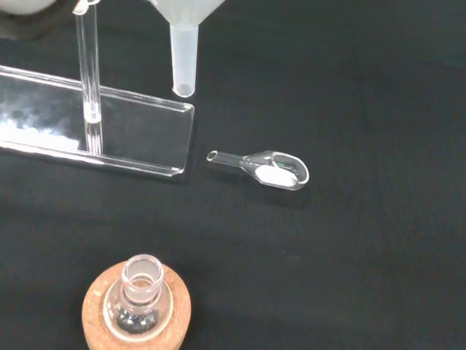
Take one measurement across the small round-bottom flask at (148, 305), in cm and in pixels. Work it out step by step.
Real size ≈ 4.8 cm
Endpoints: (114, 283), (169, 319)
Apparent size = sqrt((169 - 114)^2 + (319 - 283)^2) = 66 px
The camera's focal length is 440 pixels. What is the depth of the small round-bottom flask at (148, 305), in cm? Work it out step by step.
Distance = focal length * real size / apparent size = 440 * 4.8 / 66 = 32.0 cm
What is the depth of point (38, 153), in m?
0.423
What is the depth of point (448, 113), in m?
0.596
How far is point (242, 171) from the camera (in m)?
0.463
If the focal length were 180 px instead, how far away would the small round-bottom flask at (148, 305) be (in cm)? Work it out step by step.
Distance = focal length * real size / apparent size = 180 * 4.8 / 66 = 13.1 cm
